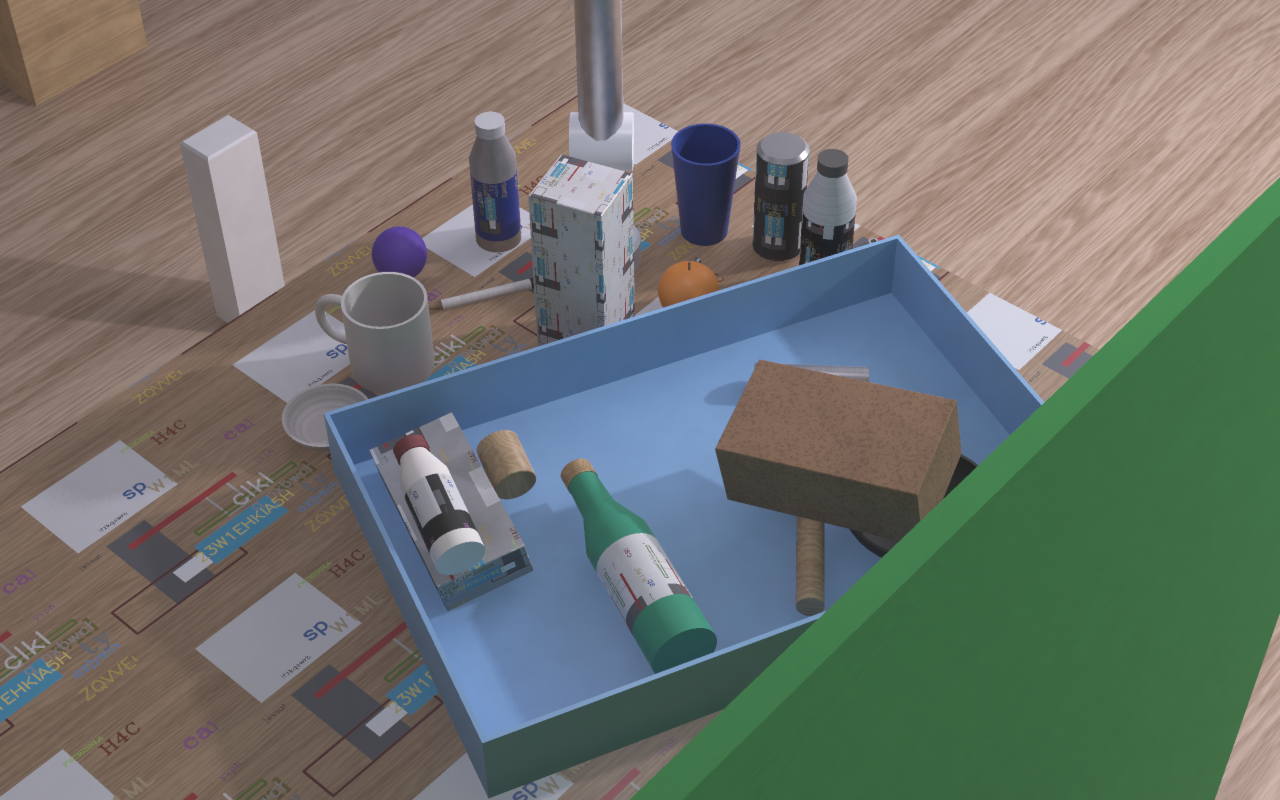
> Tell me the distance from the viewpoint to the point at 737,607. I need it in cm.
168 cm
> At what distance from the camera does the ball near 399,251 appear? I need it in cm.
196 cm
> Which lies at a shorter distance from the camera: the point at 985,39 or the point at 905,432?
The point at 905,432
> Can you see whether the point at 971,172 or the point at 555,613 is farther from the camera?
The point at 971,172
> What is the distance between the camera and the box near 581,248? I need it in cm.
179 cm
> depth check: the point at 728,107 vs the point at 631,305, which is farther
The point at 728,107
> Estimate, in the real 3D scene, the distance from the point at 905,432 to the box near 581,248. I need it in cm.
36 cm
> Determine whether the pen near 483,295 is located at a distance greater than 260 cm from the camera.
No
